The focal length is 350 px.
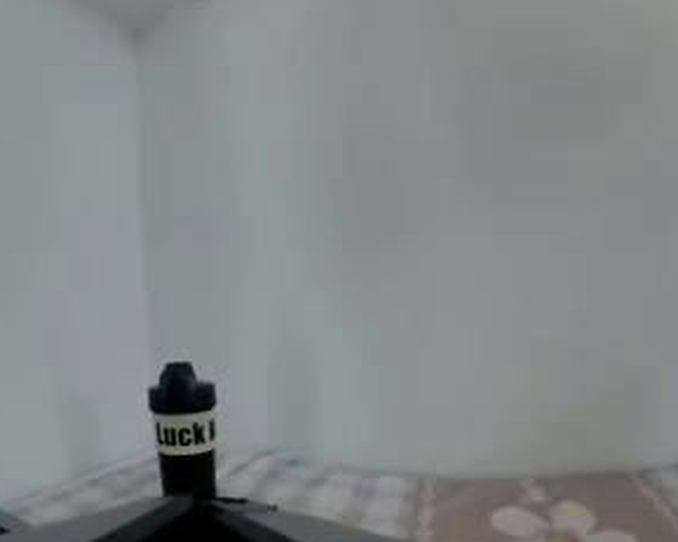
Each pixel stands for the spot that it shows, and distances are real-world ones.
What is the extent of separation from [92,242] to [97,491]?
48.5cm

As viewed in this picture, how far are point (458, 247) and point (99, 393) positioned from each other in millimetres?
688

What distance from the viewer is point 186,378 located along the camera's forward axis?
1.195ft

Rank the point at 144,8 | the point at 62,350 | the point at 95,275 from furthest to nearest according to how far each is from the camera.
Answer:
the point at 144,8, the point at 95,275, the point at 62,350

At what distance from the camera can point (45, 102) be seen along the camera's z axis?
52.5cm

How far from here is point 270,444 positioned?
60.6 centimetres

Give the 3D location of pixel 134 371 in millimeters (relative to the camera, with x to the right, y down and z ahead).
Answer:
(-426, 216, 648)

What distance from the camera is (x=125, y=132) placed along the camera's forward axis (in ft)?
2.419

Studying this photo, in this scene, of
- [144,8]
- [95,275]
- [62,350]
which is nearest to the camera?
[62,350]

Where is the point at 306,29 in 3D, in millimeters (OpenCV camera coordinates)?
(-33, -489, 679)

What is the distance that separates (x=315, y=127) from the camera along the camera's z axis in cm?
65.1

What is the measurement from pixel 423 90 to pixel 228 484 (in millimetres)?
712

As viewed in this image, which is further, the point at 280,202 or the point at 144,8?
the point at 144,8

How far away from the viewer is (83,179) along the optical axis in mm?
595

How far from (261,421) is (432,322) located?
1.136ft

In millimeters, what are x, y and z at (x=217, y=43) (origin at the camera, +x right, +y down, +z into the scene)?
(-239, -538, 736)

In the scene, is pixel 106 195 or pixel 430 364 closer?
pixel 430 364

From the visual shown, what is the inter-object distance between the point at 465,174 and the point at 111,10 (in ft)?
3.083

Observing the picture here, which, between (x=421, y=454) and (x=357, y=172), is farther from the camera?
(x=357, y=172)

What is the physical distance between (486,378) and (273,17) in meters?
0.792

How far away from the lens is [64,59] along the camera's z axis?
58.1 centimetres

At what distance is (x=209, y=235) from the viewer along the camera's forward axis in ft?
2.257

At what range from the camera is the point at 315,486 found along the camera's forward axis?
1.582 ft
